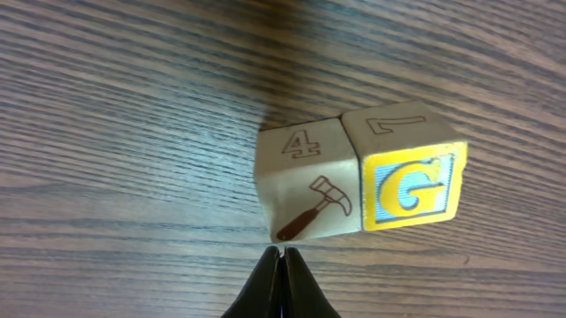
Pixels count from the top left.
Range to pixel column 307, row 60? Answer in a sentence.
From the look of it, pixel column 307, row 60 is 3.7 inches from the camera.
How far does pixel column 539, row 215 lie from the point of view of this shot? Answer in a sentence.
The camera is separated from pixel column 539, row 215 by 5.3 inches.
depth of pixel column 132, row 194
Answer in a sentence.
The picture puts pixel column 132, row 194 at a depth of 4.8 inches.
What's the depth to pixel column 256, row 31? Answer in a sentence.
From where the picture was taken, pixel column 256, row 31 is about 3.5 inches away.
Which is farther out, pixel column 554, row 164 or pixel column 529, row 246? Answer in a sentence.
When pixel column 554, row 164 and pixel column 529, row 246 are compared by camera distance, the farther is pixel column 529, row 246.
